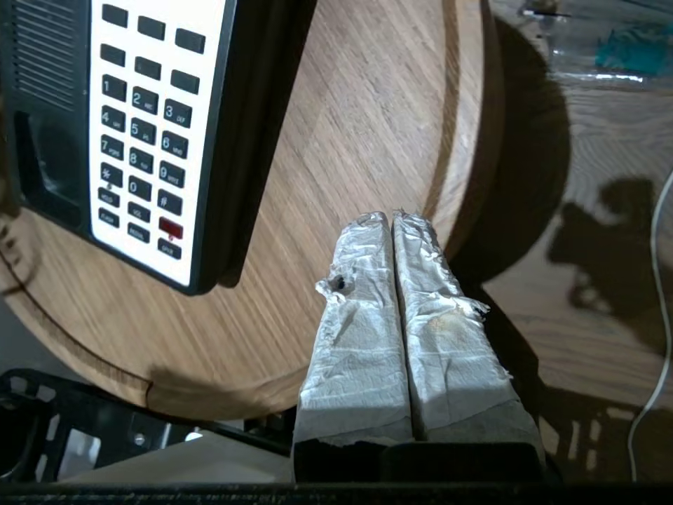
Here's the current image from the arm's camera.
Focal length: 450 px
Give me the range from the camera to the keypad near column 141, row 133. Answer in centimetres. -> 22.6 cm
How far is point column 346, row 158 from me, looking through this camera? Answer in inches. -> 9.0 in
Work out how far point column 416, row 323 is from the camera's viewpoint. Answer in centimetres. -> 8.8 cm
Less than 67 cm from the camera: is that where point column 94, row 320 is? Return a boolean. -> true
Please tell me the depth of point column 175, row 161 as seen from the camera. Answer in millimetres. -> 222 mm
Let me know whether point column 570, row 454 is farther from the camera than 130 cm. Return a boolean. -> false
